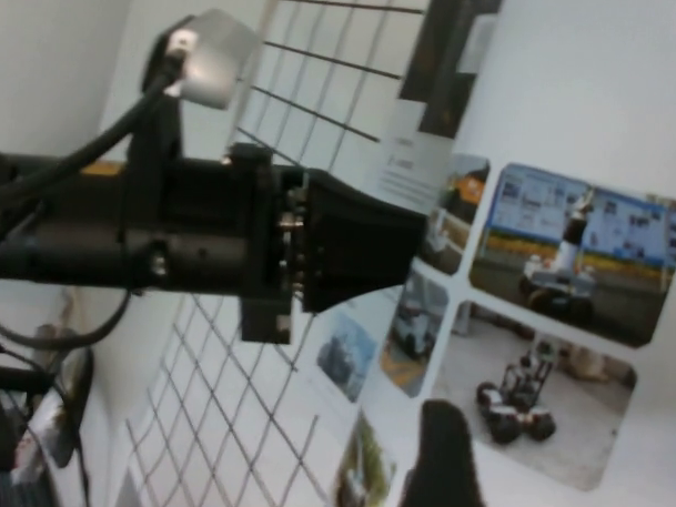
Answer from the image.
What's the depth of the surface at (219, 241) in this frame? 0.28 m
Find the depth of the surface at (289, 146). 0.51 m
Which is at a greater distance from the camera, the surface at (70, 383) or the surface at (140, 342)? The surface at (70, 383)
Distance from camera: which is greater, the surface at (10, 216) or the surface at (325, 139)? The surface at (325, 139)
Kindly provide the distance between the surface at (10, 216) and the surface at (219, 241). 0.08 m
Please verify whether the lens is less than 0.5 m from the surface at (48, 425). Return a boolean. False
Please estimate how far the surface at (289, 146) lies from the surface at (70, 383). 0.51 m
